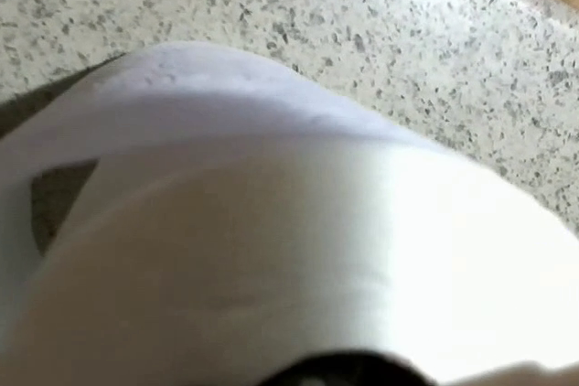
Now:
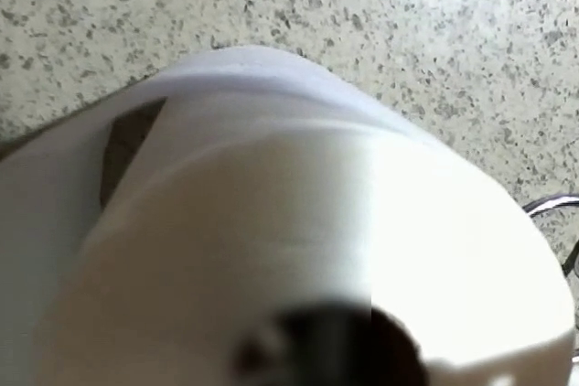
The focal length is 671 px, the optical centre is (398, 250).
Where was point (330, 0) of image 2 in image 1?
[333, 17]
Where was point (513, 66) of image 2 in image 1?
[516, 103]
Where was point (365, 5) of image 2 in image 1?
[369, 26]
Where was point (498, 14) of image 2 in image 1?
[505, 48]
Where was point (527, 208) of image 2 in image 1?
hidden
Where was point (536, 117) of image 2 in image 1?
[533, 157]
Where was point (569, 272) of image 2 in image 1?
hidden
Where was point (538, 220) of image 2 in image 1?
hidden
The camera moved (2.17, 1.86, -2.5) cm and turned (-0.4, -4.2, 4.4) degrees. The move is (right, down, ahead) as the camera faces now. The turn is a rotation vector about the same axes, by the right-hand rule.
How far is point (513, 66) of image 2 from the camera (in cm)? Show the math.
Match in image 1: (516, 103)
Lens distortion: small
With the camera's turn undone = (516, 103) rotated by (0.4, 4.2, -4.4) degrees = (556, 85)
Parallax in x = 556 - 513 = 43 px
Pixels from centre = 556 - 398 = 158 px
Depth = (focal length · move right - pixels from centre · move ahead) / parallax = (671 · 2.17 - 158 · (-2.5)) / 43 = (1456.07 - (-395)) / 43 = 1851.07 / 43 = 43.0 cm
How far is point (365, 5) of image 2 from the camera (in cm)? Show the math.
Match in image 1: (369, 26)
Lens distortion: small
With the camera's turn undone = (369, 26) rotated by (0.4, 4.2, -4.4) degrees = (401, 22)
Parallax in x = 401 - 365 = 36 px
Pixels from centre = 401 - 398 = 3 px
Depth = (focal length · move right - pixels from centre · move ahead) / parallax = (671 · 2.17 - 3 · (-2.5)) / 36 = (1456.07 - (-7.5)) / 36 = 1463.57 / 36 = 40.7 cm
